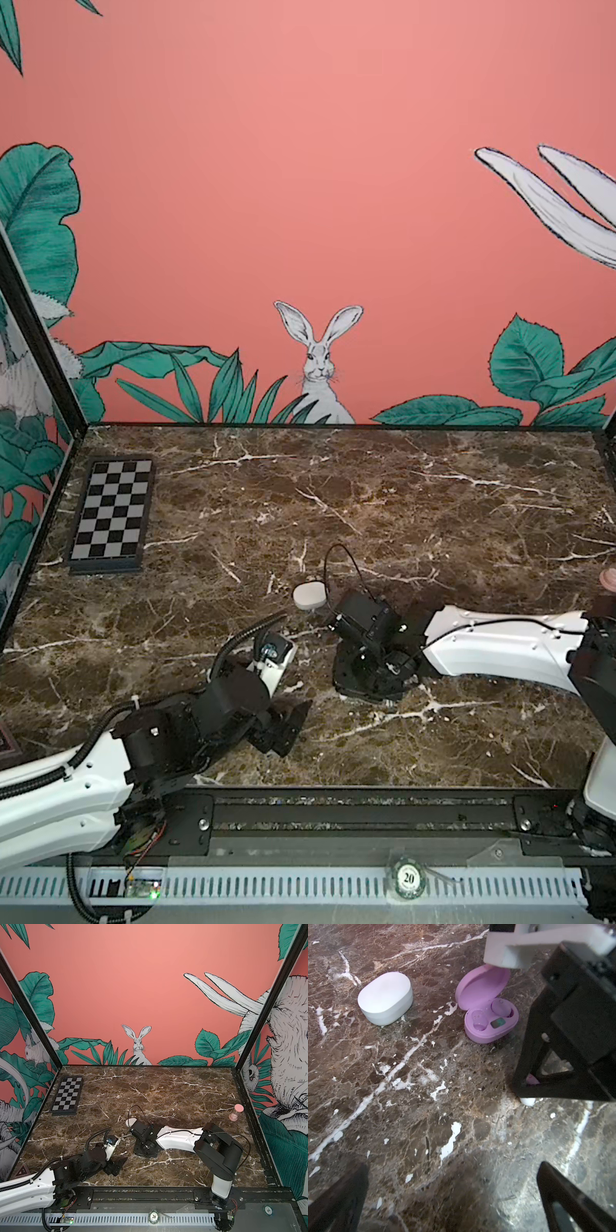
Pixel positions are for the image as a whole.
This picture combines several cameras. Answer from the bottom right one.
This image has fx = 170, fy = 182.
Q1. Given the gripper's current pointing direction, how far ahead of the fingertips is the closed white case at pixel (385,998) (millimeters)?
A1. 128 mm

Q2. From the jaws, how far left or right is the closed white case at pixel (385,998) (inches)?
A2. 2.5 in left

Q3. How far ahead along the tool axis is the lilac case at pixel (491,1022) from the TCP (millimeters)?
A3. 118 mm

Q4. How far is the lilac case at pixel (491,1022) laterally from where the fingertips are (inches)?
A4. 1.7 in right

